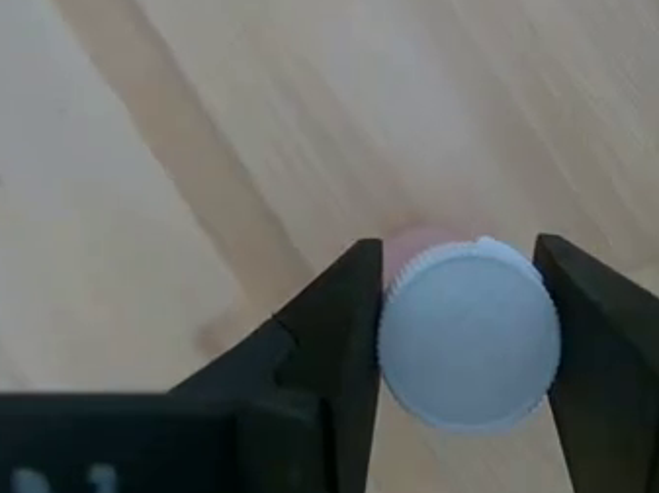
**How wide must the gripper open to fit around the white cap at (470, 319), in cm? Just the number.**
2.5

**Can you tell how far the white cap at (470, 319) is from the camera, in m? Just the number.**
0.087

